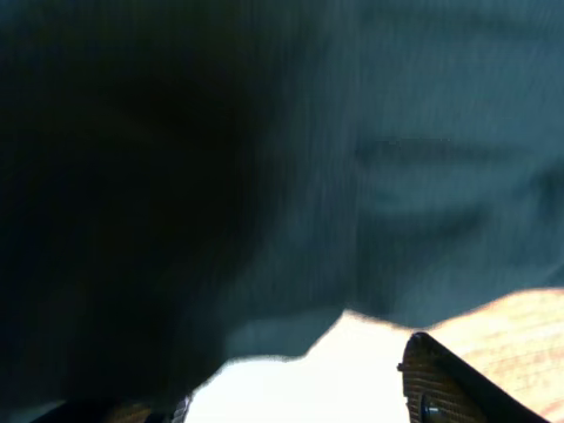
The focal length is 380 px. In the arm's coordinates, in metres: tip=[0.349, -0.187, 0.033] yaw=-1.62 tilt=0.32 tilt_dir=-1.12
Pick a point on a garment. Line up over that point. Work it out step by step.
Garment: at (223, 168)
Spot straight below the gripper: (270, 283)
Offset right in the image ≈ -0.014 m
Offset up in the image ≈ 0.039 m
Image right, in the arm's axes = (cos(yaw), sin(yaw)) = (cos(-1.62), sin(-1.62)) = (-0.049, -0.999)
Image up, in the arm's axes = (-sin(yaw), cos(yaw)) = (0.999, -0.049)
Move = offset right × image right + offset up × image up = -0.014 × (-0.049, -0.999) + 0.039 × (0.999, -0.049) = (0.040, 0.012) m
Target = tip + move = (0.349, -0.187) + (0.040, 0.012) = (0.389, -0.175) m
Distance to move = √(0.040² + 0.012²) = 0.042 m
Lined up already (within 0.02 m)? 0.042 ≥ 0.02, so no
